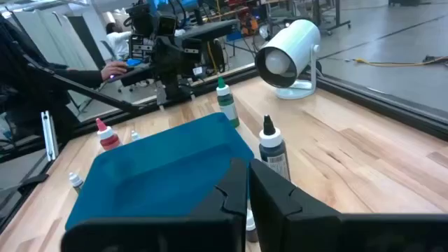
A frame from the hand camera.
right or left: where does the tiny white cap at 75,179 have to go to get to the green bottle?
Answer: right
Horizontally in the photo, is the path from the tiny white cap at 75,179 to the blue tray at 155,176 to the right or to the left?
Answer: right
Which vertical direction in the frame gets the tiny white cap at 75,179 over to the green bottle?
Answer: up
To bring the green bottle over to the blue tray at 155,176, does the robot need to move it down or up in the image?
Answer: down
